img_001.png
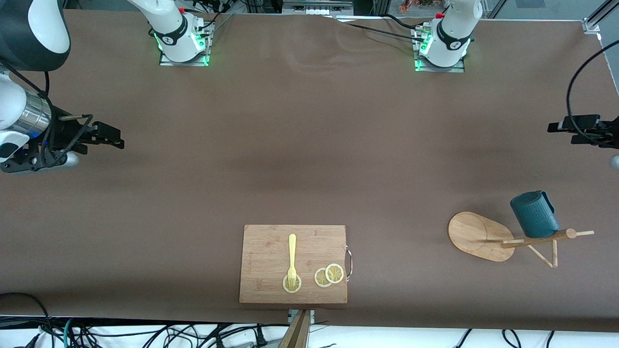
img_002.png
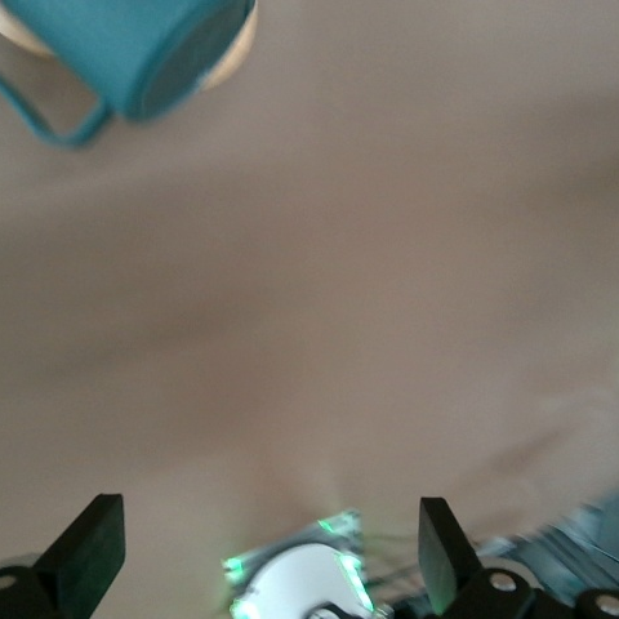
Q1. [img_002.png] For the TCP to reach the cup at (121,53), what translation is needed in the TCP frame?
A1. Left: 80 mm, up: 183 mm, forward: 95 mm.

